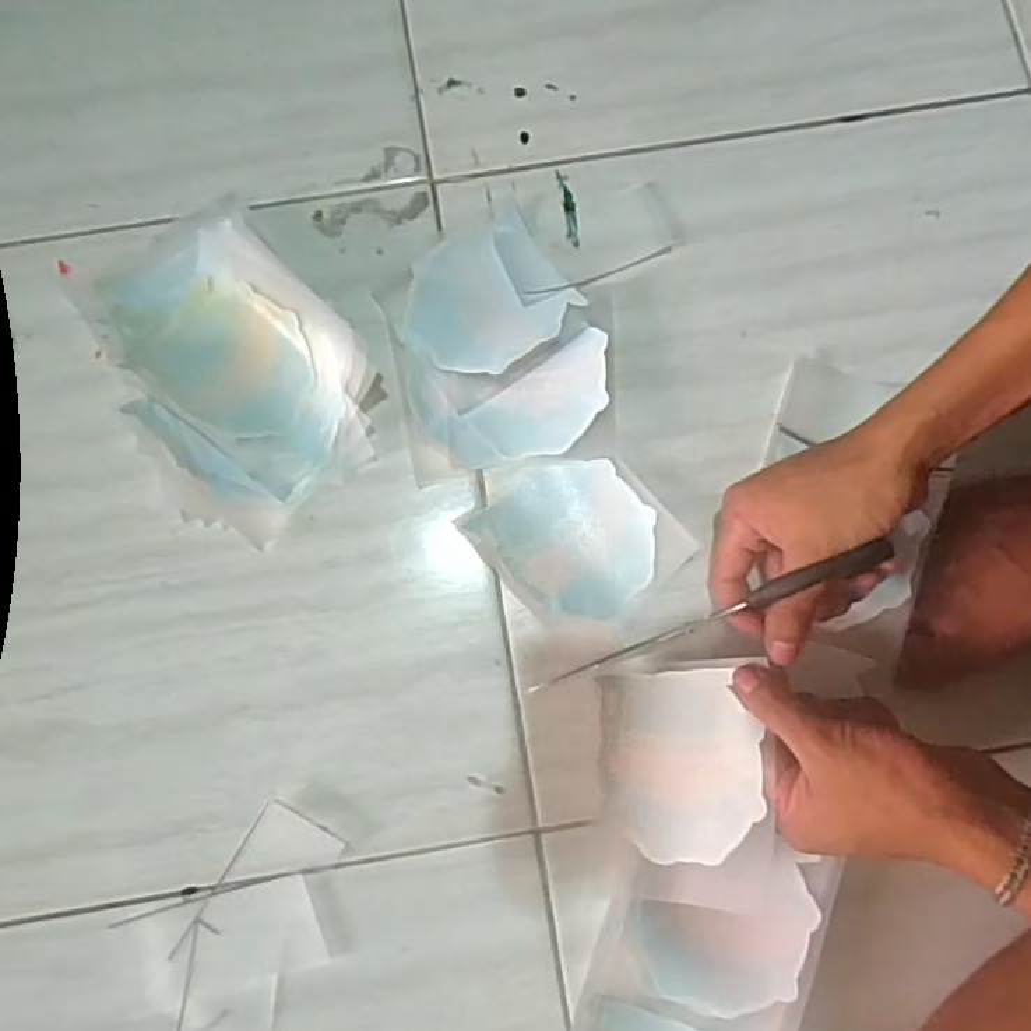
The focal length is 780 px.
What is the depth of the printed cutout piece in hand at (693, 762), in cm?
41.1
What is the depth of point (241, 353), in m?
0.441
